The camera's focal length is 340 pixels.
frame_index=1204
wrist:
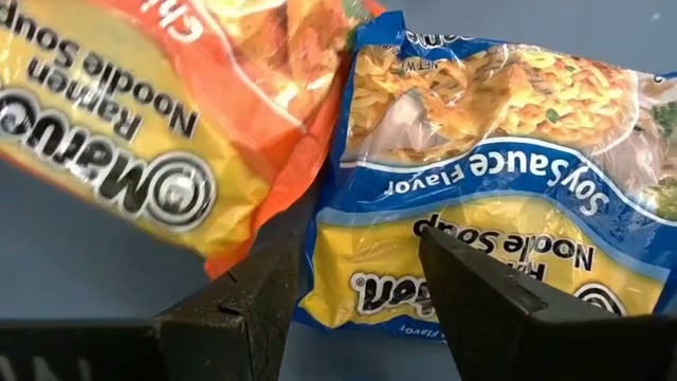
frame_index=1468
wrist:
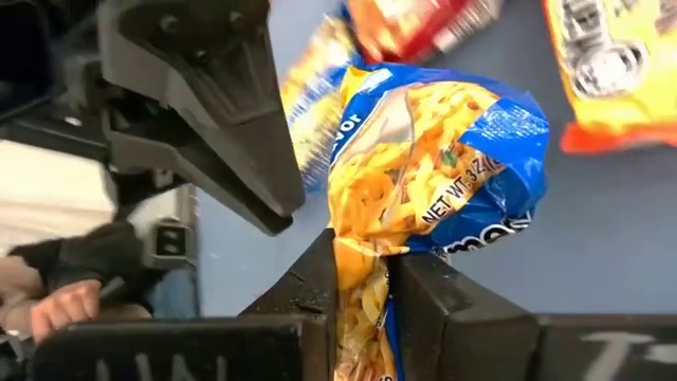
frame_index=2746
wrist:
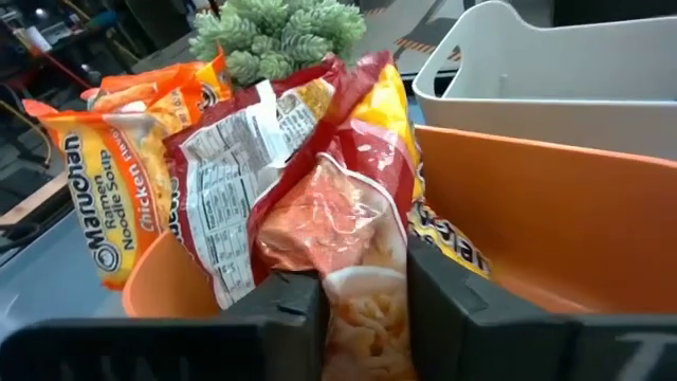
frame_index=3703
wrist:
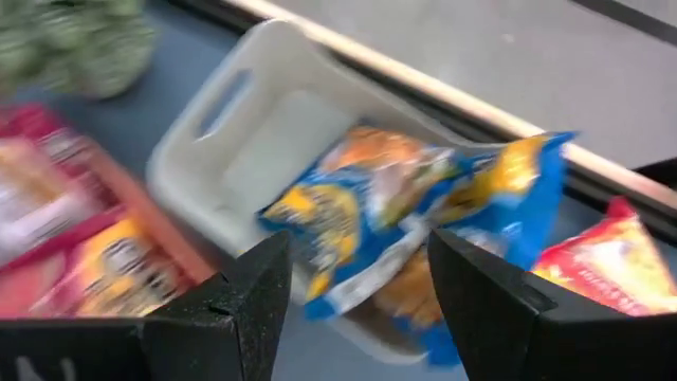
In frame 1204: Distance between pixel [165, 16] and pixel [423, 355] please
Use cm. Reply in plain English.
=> Somewhere around 14.3 cm.
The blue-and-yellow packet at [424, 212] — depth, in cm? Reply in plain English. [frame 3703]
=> 17.2 cm, roughly.
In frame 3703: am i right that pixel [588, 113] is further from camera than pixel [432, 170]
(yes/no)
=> yes
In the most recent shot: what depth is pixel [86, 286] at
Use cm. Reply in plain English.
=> It's about 18.8 cm away.
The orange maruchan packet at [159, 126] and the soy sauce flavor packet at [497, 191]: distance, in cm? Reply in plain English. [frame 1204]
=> I get 10.2 cm.
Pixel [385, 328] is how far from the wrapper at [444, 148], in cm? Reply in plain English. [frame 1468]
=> 4.9 cm or so.
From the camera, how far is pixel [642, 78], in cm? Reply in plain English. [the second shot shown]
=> 11.2 cm, roughly.
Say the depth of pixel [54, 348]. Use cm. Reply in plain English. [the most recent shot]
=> Maybe 3.4 cm.
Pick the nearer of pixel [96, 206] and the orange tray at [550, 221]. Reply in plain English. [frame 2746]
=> The orange tray at [550, 221], I think.
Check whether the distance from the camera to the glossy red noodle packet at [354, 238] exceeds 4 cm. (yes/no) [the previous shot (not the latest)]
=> yes
